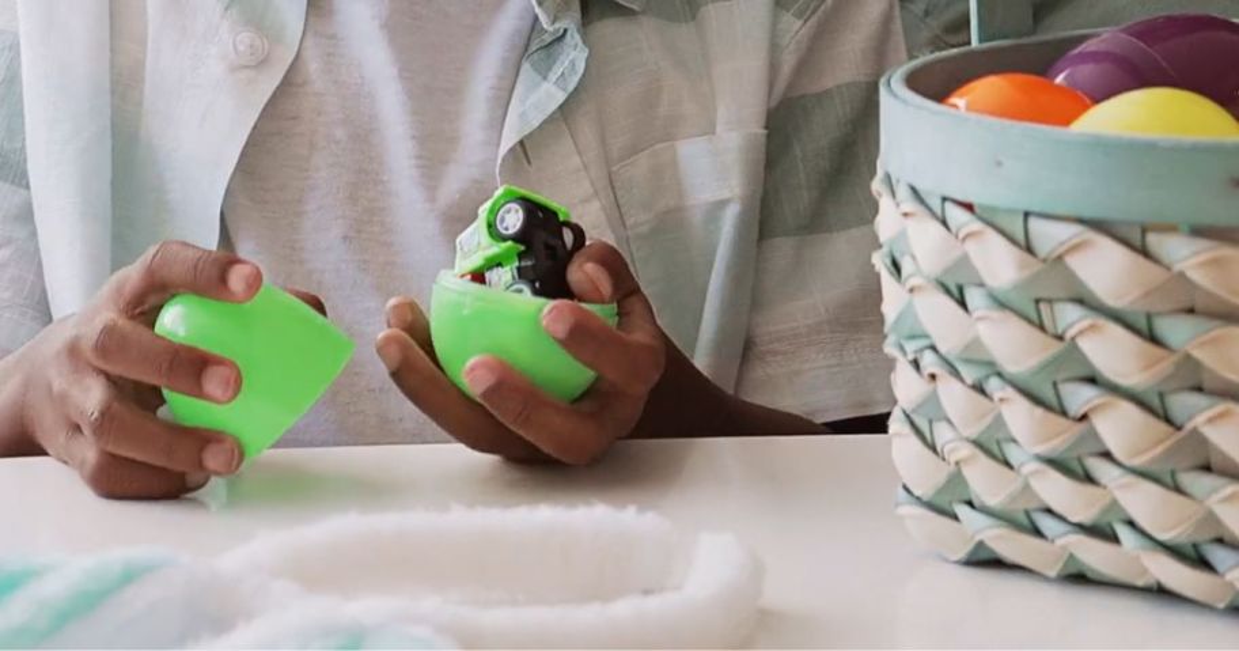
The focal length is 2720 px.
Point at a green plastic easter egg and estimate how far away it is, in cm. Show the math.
Location: (262, 359)
Endpoints: (155, 330), (337, 375)
Size in the image = √((337 − 155)² + (375 − 330)²) = 187 px
Physical size ≈ 6.1 cm
Distance = focal length × physical size / size in the image = 2720 × 6.1 / 187 = 88.7 cm
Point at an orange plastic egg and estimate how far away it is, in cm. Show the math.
Location: (1020, 99)
Endpoints: (953, 93), (1091, 105)
Size in the image = √((1091 − 953)² + (105 − 93)²) = 139 px
Physical size ≈ 4.0 cm
Distance = focal length × physical size / size in the image = 2720 × 4.0 / 139 = 78.3 cm
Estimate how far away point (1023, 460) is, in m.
0.764
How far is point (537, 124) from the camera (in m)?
1.164
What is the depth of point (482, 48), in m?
1.196
